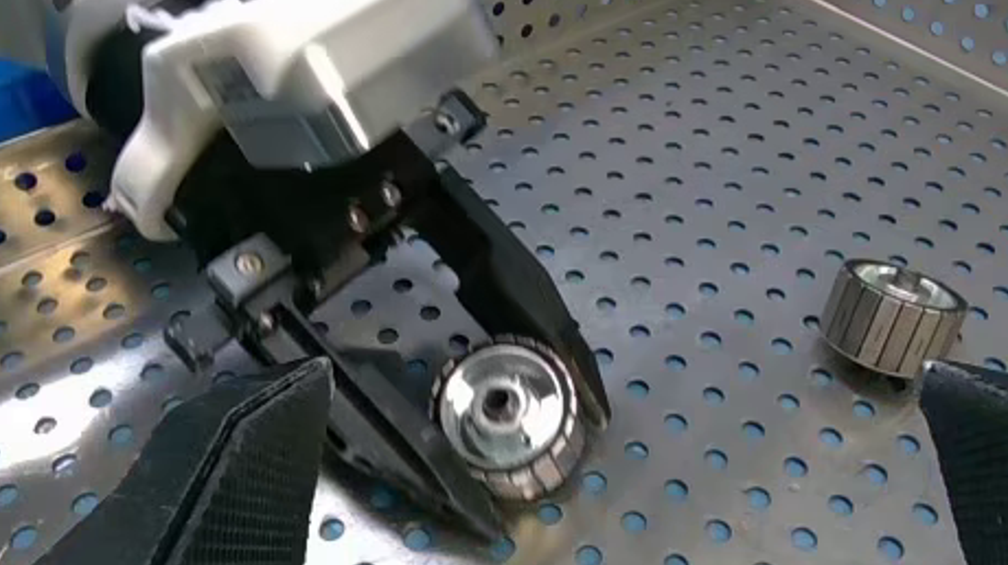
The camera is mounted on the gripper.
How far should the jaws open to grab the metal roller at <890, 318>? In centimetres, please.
3.5cm
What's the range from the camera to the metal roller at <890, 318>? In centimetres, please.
22.8cm
